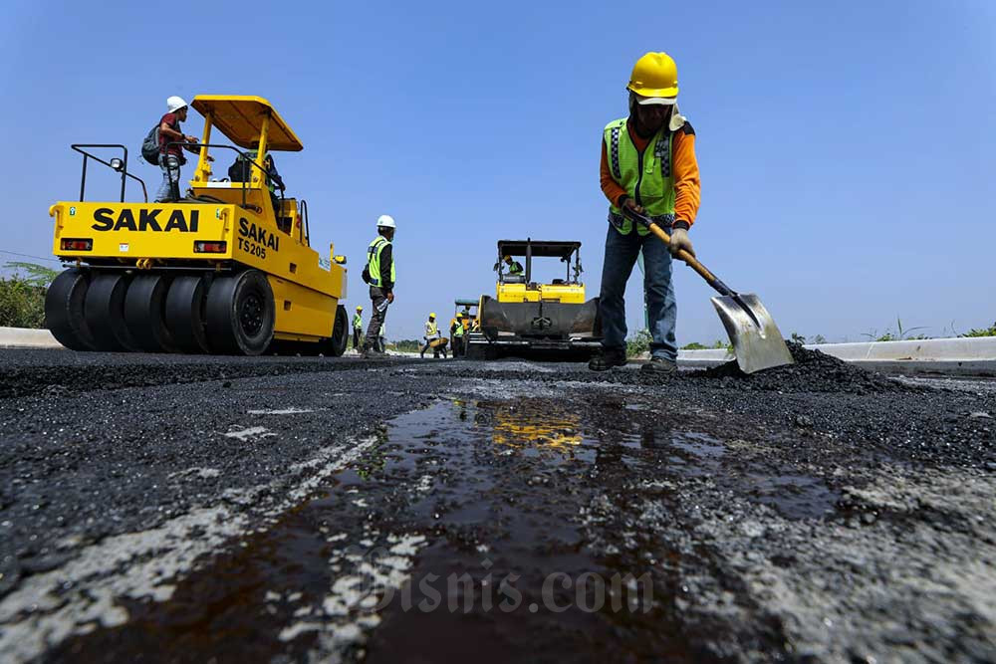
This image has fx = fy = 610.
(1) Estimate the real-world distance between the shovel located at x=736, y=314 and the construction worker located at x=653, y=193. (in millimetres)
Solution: Approximately 853 mm.
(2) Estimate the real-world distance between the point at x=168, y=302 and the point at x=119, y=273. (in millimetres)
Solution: Approximately 537 mm.
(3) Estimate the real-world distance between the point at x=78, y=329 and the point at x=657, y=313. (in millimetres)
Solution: Approximately 4052 mm.
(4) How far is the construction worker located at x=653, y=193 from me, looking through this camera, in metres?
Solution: Approximately 3.31 m.
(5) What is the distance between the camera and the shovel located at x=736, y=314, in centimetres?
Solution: Approximately 285 cm.
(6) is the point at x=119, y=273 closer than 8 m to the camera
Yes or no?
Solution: Yes.
